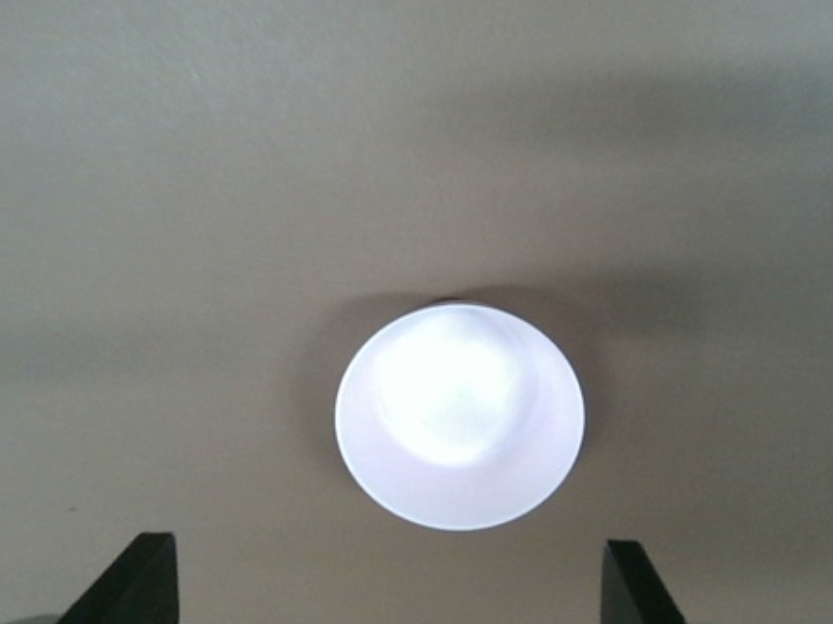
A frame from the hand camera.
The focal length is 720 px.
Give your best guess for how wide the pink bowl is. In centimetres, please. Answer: 12.0
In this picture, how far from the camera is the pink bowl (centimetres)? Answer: 38.4
